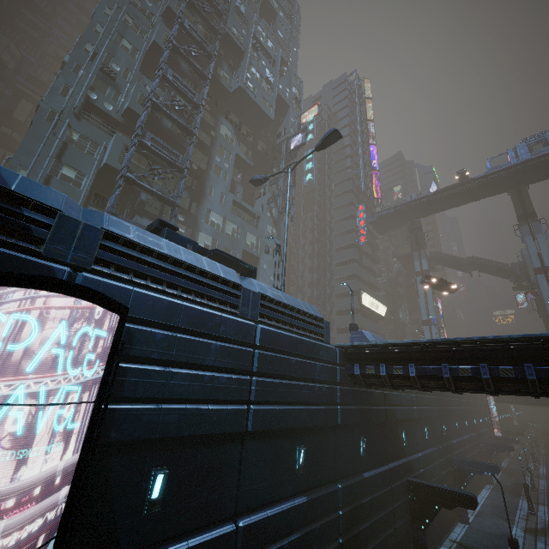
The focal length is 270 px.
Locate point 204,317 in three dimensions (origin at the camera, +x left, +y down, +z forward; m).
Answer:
(2.22, 1.37, 8.70)

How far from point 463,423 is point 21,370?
4355cm

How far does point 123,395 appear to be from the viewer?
656 centimetres

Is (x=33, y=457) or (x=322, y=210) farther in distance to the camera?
(x=322, y=210)

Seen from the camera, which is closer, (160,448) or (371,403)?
(160,448)

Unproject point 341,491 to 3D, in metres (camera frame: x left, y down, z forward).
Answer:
(-3.00, 9.65, 12.23)

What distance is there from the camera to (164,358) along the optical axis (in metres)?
7.48

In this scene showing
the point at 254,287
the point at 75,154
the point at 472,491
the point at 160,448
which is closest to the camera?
the point at 160,448

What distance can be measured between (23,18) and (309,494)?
83949 millimetres

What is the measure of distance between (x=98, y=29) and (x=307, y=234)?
41.9 meters

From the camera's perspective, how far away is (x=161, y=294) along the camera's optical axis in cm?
824

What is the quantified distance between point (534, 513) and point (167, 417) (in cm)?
3948

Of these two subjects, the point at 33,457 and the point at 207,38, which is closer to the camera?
the point at 33,457

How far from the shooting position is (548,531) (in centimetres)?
2362

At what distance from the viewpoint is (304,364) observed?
12.1m

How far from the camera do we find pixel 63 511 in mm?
5055

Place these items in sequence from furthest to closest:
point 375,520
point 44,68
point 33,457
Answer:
point 44,68 → point 375,520 → point 33,457

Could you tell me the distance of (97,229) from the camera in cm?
719

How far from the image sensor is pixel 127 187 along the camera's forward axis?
22.5 meters

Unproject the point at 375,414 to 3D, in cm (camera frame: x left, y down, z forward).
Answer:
(-593, 825, 1616)

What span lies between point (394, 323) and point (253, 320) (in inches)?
2248

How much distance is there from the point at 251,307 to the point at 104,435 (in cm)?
598

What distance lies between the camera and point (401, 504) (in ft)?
53.4
